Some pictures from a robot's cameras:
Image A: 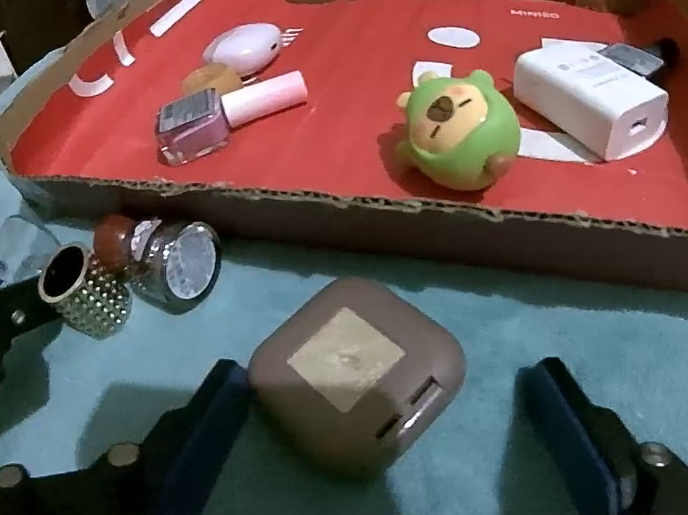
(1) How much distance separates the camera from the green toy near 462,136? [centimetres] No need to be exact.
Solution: 14
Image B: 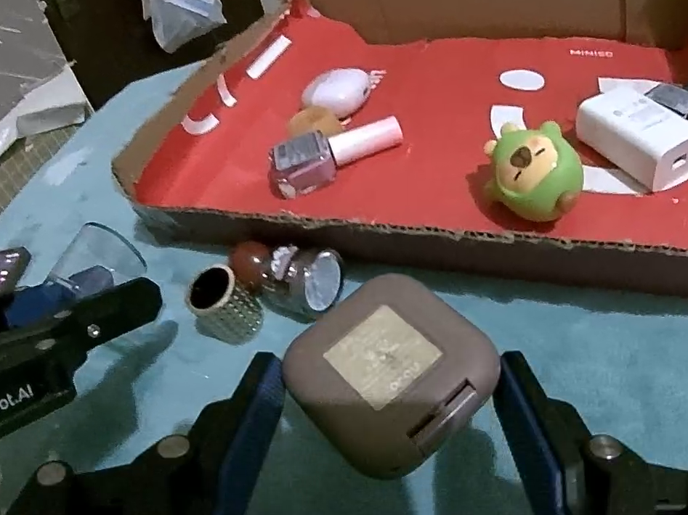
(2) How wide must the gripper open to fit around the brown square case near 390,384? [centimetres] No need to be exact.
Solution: 5
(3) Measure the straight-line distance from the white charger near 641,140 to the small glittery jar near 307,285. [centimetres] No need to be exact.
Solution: 17
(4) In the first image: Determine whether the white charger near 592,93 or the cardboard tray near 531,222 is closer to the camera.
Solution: cardboard tray
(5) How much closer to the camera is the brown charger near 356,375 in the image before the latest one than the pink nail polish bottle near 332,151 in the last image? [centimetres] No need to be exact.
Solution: 14
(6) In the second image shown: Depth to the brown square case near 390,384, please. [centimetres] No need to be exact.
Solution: 10
